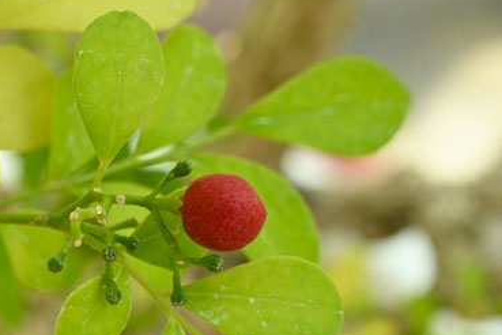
Question: How do the yellow-green leaf at (333, 108) and the red fruit on stem at (222, 213) compare, which is closer to the camera?
Answer: The red fruit on stem

Question: From the image, estimate how long the yellow-green leaf at (333, 108) really is.
Answer: Roughly 2.5 cm

Question: Could you tell me the width of the yellow-green leaf at (333, 108)?
Answer: Roughly 1.3 cm

Question: Report the point-to-point distance between the yellow-green leaf at (333, 108) and the cluster of green buds at (116, 241).
Answer: Roughly 4.5 cm

Question: Seen from the camera, which is farther off, the cluster of green buds at (116, 241) or the green stem at (117, 169)?
Answer: The green stem

Question: What's the length of the vector from the green stem at (117, 169) to the red fruit on stem at (222, 213)?
Answer: Roughly 3.5 cm

